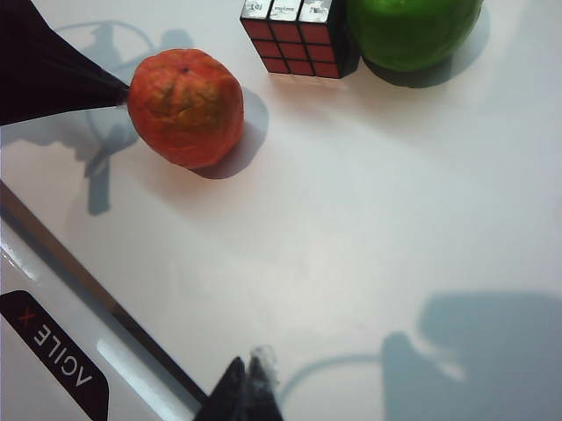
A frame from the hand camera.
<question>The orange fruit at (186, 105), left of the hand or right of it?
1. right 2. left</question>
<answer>2</answer>
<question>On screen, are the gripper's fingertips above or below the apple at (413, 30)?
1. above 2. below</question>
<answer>2</answer>
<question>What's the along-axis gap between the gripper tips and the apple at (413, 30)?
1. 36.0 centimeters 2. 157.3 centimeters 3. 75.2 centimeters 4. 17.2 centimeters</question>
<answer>4</answer>
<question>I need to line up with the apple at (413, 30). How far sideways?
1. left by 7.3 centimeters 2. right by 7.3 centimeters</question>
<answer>2</answer>
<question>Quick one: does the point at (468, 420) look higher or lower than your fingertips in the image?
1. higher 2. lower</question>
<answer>2</answer>
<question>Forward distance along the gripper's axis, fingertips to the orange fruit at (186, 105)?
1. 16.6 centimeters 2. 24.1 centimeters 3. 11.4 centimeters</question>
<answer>1</answer>
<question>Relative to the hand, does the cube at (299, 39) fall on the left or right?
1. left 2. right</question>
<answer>2</answer>
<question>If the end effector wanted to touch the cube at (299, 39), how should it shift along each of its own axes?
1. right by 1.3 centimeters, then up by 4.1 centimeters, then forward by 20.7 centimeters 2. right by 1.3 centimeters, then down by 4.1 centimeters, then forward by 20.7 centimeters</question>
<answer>1</answer>
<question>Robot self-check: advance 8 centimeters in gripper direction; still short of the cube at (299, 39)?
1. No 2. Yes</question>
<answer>2</answer>
